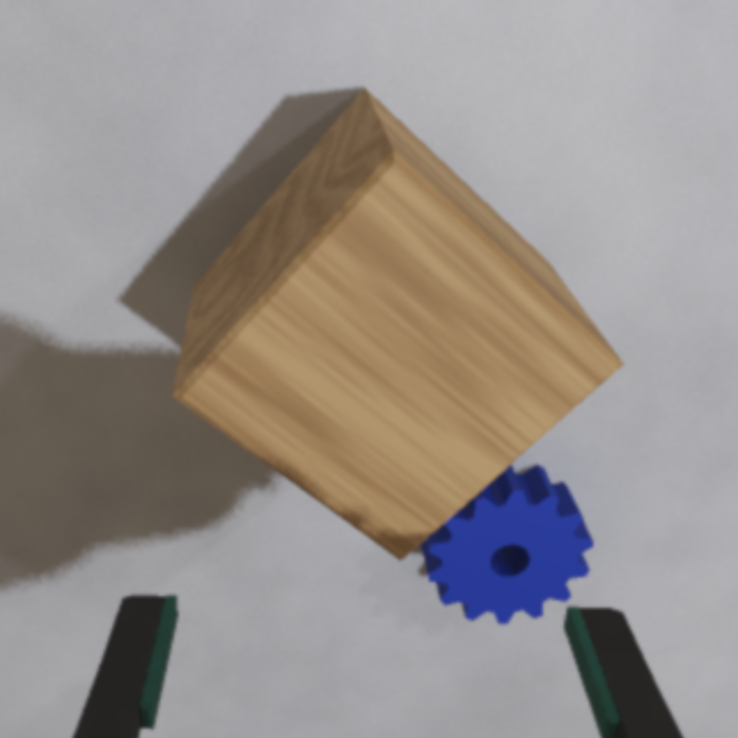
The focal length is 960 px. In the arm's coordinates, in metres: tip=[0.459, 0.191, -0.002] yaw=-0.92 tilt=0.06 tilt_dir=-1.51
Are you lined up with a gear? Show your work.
Gear: at (509, 569)
Where the gripper would land: (359, 523)
Offset right in the image ≈ 0.042 m
Offset up in the image ≈ -0.044 m
Image right, in the arm's axes = (cos(yaw), sin(yaw)) = (cos(-0.92), sin(-0.92)) = (0.606, -0.796)
Image up, in the arm's axes = (-sin(yaw), cos(yaw)) = (0.796, 0.606)
Move = offset right × image right + offset up × image up = 0.042 × (0.606, -0.796) + (-0.044) × (0.796, 0.606) = (-0.010, -0.060) m
Goal = tip + move = (0.459, 0.191) + (-0.010, -0.060) = (0.449, 0.131) m
Length of the move = √((-0.010)² + (-0.060)²) = 0.061 m
Lined up (within 0.02 m)? 0.061 ≥ 0.02, so no
